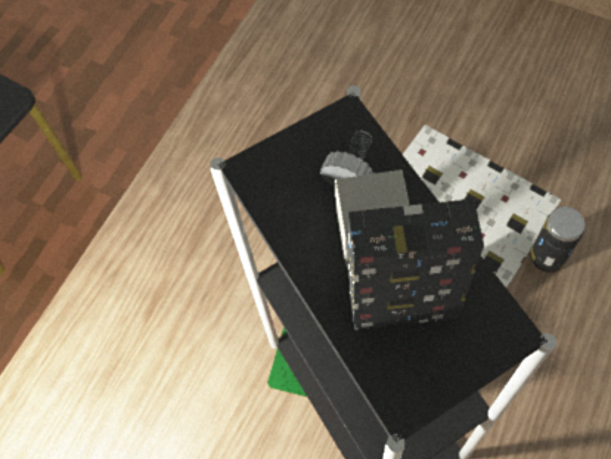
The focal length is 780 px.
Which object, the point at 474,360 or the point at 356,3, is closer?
the point at 474,360

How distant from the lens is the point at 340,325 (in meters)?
0.702

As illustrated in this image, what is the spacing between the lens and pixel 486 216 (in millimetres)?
1420

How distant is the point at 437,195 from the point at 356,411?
0.583 m

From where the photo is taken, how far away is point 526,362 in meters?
0.740

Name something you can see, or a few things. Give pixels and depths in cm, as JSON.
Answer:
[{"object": "box", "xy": [412, 261], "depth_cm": 56.5}, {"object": "bolt", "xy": [349, 160], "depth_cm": 71.8}, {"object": "jar", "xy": [557, 239], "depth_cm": 125.2}]

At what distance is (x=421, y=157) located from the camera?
1480 millimetres

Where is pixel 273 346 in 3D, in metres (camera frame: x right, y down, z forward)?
(-0.053, 0.196, 1.327)

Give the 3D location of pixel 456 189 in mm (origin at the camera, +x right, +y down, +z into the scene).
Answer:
(284, -75, 1447)

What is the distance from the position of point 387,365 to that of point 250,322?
701 mm

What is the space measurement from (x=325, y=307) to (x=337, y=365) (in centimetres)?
30.5

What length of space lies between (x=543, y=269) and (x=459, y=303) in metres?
0.753

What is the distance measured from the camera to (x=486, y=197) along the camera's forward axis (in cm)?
143.7

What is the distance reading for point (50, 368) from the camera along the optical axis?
4.433ft

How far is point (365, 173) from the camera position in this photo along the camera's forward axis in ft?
2.374

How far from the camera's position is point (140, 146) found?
8.646ft
